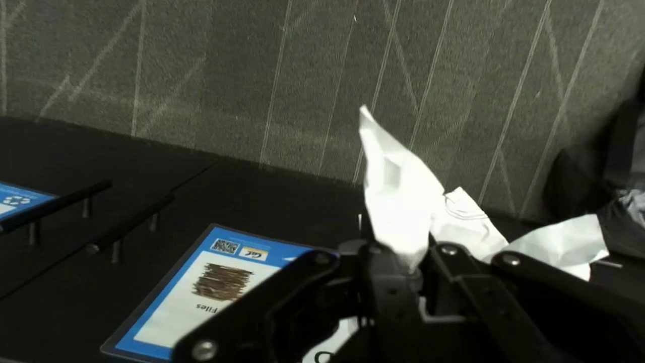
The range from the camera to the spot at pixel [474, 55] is 83 cm.
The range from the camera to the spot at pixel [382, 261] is 12 cm.
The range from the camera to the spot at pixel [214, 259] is 38 cm.
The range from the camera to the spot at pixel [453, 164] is 89 cm.
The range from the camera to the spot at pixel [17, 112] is 88 cm.
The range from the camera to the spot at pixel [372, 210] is 14 cm.
